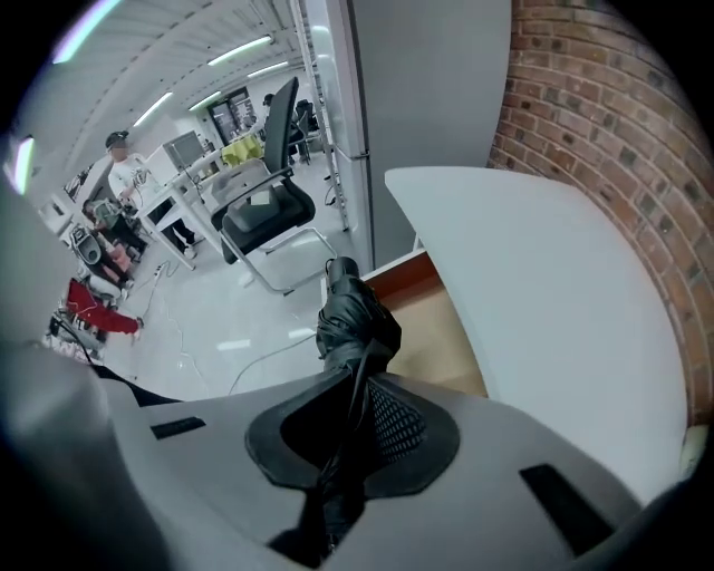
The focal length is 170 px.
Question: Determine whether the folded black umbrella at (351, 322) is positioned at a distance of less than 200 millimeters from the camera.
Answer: Yes

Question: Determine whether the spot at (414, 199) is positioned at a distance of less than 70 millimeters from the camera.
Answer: No

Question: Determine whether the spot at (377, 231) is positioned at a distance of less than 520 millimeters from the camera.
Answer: No

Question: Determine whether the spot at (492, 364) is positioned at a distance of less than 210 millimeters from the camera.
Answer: Yes

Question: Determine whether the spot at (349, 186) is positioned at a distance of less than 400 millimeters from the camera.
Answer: No

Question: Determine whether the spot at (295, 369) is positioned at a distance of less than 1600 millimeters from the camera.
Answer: Yes

